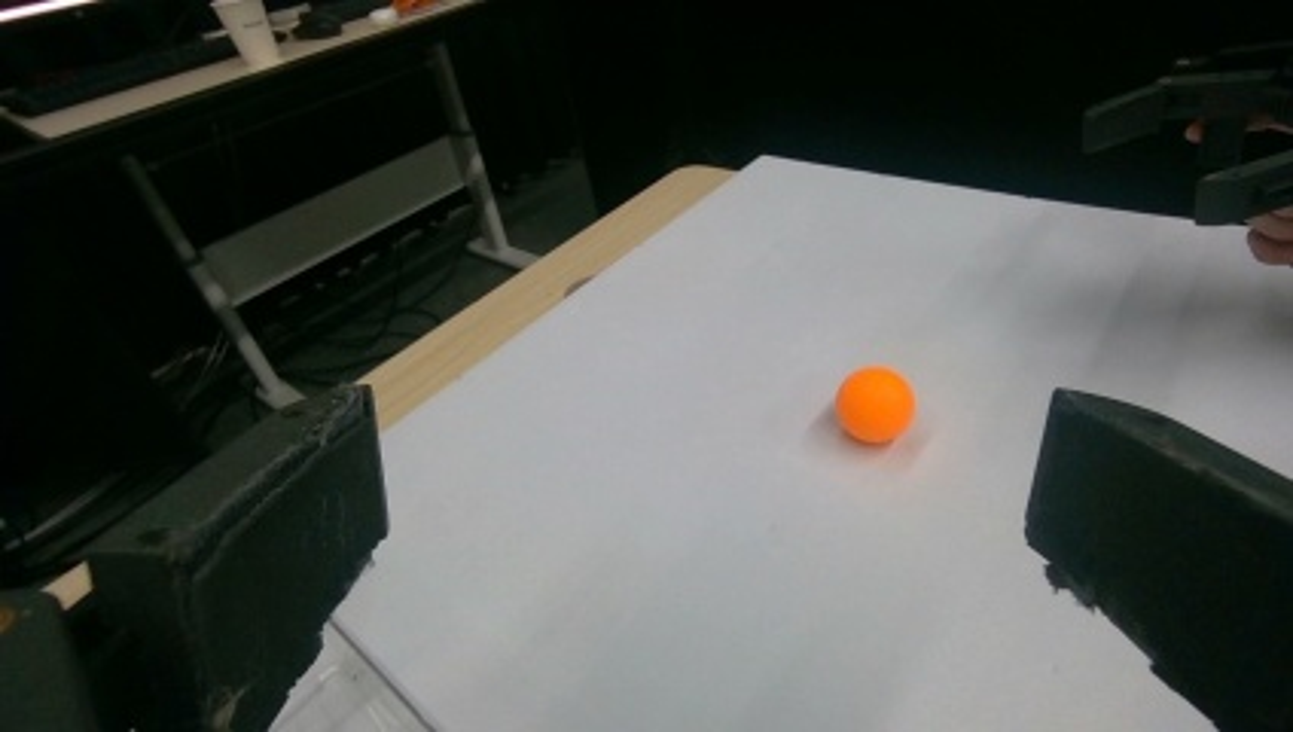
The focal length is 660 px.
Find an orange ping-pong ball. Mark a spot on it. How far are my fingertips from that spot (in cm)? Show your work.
Where the fingertips would meet: at (703, 410), depth ~ 11.4 cm
Orange ping-pong ball: at (876, 394), depth ~ 33.9 cm
Ahead = object depth - fingertip depth = 33.9 - 11.4 = 22.5 cm
Right of the fingertips ~ 10.8 cm
Down from the fingertips ~ 0.7 cm
Distance = sqrt(ahead**2 + right**2 + down**2) = sqrt(22.5**2 + 10.8**2 + 0.7**2) = 25.0 cm
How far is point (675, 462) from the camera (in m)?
0.372
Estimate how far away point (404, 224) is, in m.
2.186
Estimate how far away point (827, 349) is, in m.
0.430
